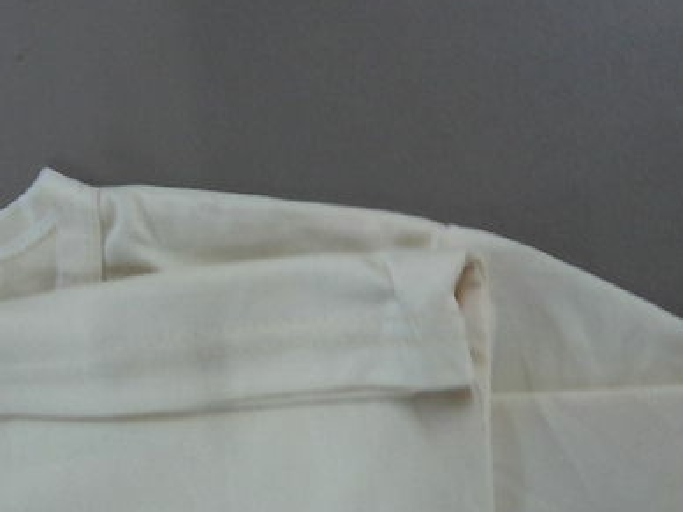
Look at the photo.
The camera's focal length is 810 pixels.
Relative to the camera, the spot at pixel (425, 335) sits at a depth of 22.6 cm.
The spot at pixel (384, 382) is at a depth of 23.0 cm.
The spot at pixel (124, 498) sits 25.1 cm from the camera.
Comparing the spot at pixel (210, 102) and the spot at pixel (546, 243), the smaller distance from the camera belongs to the spot at pixel (546, 243).
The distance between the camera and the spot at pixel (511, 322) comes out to 22.4 cm.
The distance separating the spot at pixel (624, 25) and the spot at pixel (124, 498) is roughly 20.3 cm.
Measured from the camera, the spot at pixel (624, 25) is 22.7 cm away.
